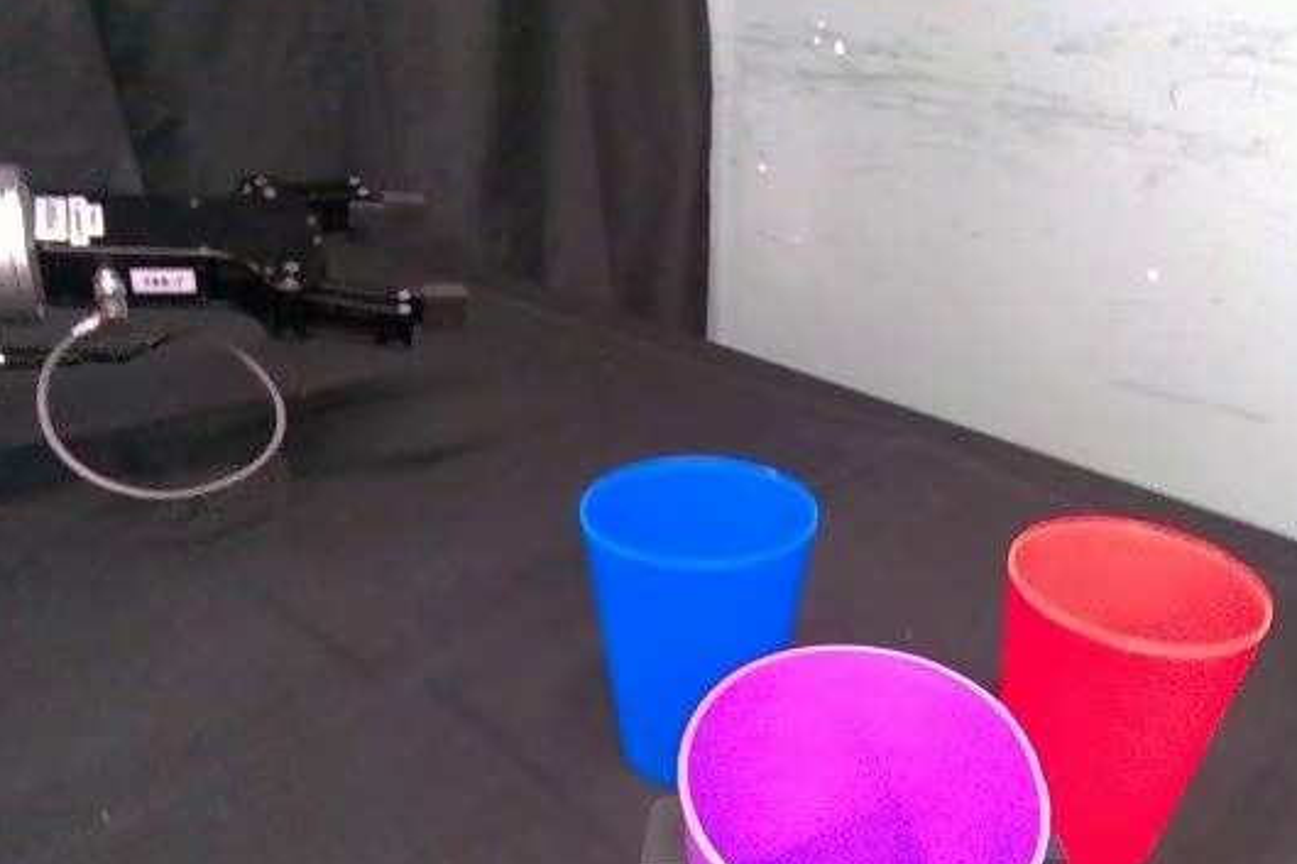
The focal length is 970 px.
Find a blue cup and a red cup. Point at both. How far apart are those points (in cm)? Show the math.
Blue cup: at (696, 539), depth: about 29.6 cm
Red cup: at (1148, 605), depth: about 26.9 cm
Difference in the image plane: about 13.0 cm
Depth difference = 29.6 - 26.9 = 2.7 cm
Distance = sqrt(difference in the image plane^2 + depth difference^2) = sqrt(13.0^2 + 2.7^2) = 13.3 cm
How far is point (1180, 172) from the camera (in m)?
0.695
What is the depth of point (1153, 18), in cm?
67.4
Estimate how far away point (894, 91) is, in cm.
82.0
